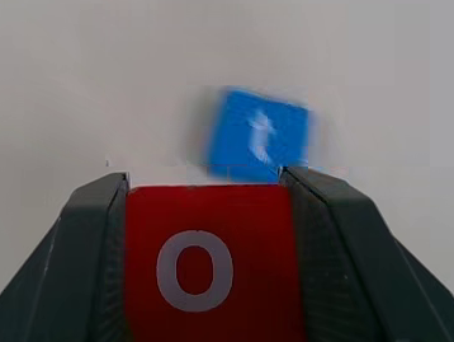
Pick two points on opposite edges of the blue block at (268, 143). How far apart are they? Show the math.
Actual span ≈ 3.5 cm
Endpoints: (215, 129), (305, 153)
Span in the image = √((305 - 215)² + (153 - 129)²) = 93 px
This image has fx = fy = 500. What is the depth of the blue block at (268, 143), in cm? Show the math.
Depth = focal length × actual span / span in the image = 500 × 3.5 / 93 = 18.8 cm
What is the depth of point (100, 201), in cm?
8.6
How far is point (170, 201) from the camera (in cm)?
9.3
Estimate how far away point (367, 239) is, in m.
0.070
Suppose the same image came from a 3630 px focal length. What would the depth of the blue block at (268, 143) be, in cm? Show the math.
Depth = focal length × actual span / span in the image = 3630 × 3.5 / 93 = 136.6 cm
